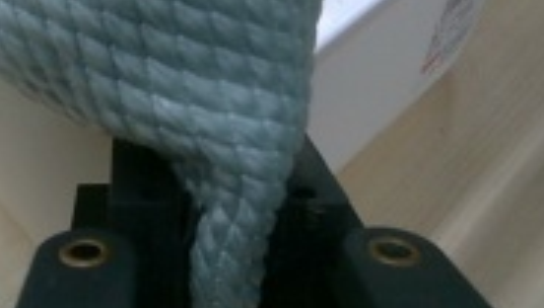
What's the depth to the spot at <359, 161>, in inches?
Around 8.8 inches.

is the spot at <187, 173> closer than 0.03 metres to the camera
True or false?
False

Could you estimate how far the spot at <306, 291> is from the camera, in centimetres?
The camera is 8.2 centimetres from the spot at <306, 291>.

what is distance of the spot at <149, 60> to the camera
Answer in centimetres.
Depth: 7.2 centimetres.

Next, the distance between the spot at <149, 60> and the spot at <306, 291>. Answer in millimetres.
It's about 34 millimetres.

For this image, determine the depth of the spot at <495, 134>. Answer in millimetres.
The camera is 232 millimetres from the spot at <495, 134>.

